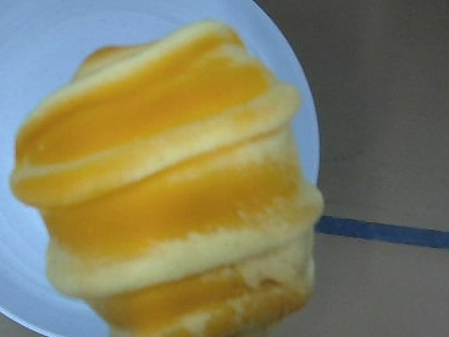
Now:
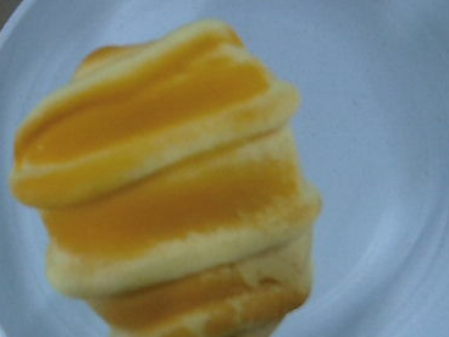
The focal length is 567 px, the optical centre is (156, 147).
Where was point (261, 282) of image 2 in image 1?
moved
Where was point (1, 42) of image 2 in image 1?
out of view
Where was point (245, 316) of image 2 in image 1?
moved
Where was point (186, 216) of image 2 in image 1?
moved
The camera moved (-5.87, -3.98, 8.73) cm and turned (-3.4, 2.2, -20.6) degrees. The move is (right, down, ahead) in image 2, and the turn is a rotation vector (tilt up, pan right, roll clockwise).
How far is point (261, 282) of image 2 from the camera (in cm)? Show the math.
In image 1: it moved, so can't triangulate
Depth ≈ 11.7 cm
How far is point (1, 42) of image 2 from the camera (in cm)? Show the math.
In image 1: out of view, so can't triangulate
Depth ≈ 17.7 cm
